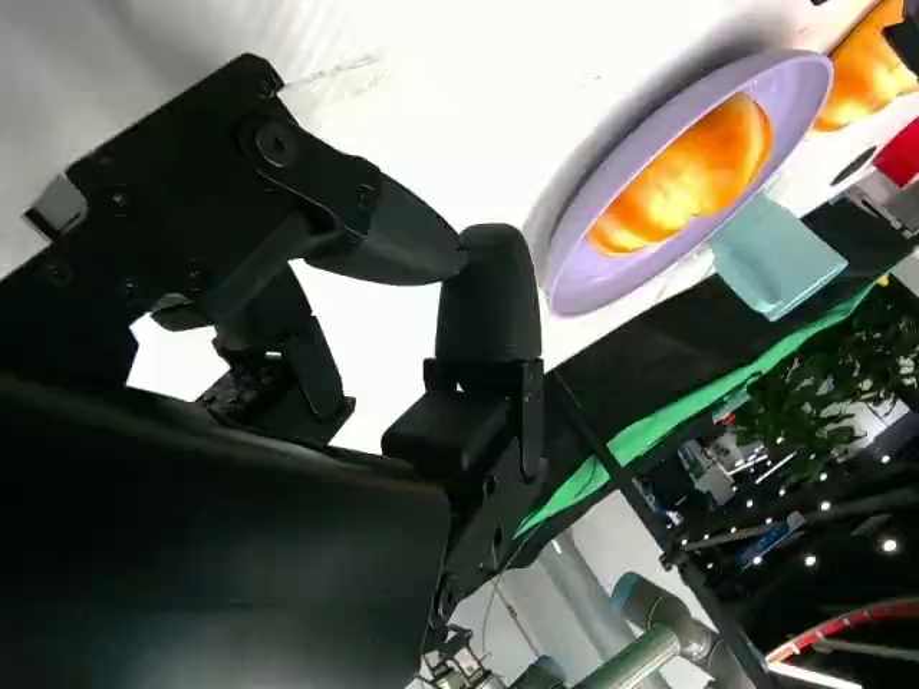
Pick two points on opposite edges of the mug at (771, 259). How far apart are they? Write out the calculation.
Physical size ≈ 8.2 cm
Endpoints: (736, 294), (806, 225)
Apparent size = √((806 − 736)² + (294 − 225)²) = 98 px
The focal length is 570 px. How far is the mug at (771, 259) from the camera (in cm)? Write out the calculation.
Depth = focal length × physical size / apparent size = 570 × 8.2 / 98 = 47.7 cm
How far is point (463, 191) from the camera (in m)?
0.235
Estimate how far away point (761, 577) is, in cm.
491.6
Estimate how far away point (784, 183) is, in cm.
53.4
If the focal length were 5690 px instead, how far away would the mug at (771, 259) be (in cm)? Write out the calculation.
Depth = focal length × physical size / apparent size = 5690 × 8.2 / 98 = 476.1 cm
